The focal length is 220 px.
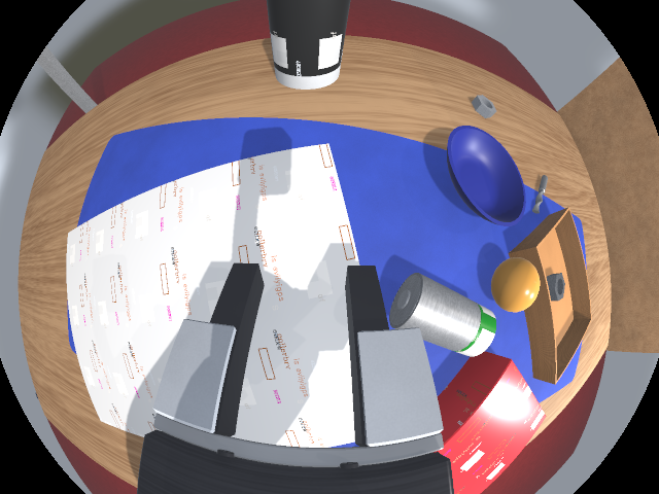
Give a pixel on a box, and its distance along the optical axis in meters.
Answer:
(480,414), 0.078 meters

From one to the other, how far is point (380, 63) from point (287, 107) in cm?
12.6

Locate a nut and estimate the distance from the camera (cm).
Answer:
[553,286], 12.3 cm

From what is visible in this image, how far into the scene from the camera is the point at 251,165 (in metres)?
0.135

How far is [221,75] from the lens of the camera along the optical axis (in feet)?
0.506

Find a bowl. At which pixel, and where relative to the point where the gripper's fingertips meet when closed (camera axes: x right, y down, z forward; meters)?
[485, 176], offset (0.147, -0.074, 0.041)

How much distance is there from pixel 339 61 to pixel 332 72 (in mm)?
13

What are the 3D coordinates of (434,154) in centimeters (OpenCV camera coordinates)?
(8.4, -7.4, 14.8)

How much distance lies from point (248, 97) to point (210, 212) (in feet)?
0.365

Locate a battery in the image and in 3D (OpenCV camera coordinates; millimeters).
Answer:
[443,316], at (56, 34, 93)

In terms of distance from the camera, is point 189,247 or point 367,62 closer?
point 189,247

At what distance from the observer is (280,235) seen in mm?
128

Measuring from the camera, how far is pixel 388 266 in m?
0.129

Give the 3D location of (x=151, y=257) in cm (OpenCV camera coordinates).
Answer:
(-12.6, 0.8, 11.8)

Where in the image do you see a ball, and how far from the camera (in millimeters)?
[515,284], 101 millimeters

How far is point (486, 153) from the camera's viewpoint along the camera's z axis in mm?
142

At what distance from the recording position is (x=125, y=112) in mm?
141

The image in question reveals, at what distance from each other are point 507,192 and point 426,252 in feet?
0.332

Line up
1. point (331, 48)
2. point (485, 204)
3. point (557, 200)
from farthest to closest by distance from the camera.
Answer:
point (557, 200) → point (485, 204) → point (331, 48)

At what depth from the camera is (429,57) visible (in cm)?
18.7

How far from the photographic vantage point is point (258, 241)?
0.413 feet

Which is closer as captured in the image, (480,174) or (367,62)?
(480,174)

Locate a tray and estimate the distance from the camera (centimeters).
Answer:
(541, 310), 11.2 centimeters
